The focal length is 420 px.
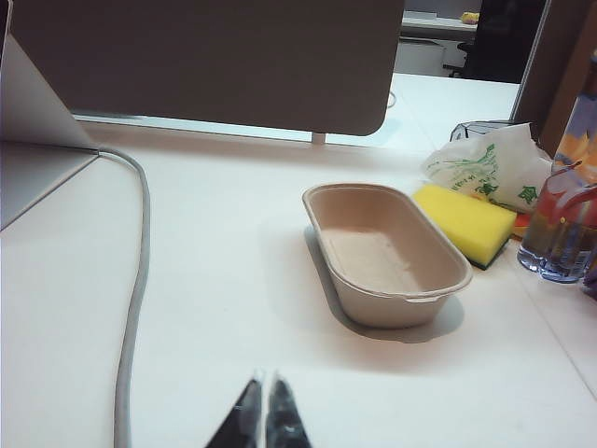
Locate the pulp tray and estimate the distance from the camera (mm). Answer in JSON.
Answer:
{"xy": [388, 255], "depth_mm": 407}

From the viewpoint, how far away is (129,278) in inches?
13.90

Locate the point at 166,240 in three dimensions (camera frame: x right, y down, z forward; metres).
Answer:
(-0.132, 0.016, 0.405)

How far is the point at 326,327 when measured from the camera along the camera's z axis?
0.318 metres

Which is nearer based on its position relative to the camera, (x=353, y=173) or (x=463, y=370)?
(x=463, y=370)

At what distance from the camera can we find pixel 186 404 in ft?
0.833

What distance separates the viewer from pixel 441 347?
0.309m

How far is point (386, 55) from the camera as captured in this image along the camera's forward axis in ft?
1.849

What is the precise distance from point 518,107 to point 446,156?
15.5cm

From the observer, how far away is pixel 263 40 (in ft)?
1.893

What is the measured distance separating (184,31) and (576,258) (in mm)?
545

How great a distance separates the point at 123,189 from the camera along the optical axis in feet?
1.624

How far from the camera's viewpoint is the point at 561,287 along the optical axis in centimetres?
37.6

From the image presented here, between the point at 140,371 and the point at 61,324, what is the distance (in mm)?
79

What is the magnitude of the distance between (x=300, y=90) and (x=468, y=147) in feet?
0.824

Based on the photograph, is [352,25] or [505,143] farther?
[352,25]

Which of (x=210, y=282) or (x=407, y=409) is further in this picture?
(x=210, y=282)

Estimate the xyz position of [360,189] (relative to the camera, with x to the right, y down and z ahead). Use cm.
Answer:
(5.7, -3.6, 43.3)
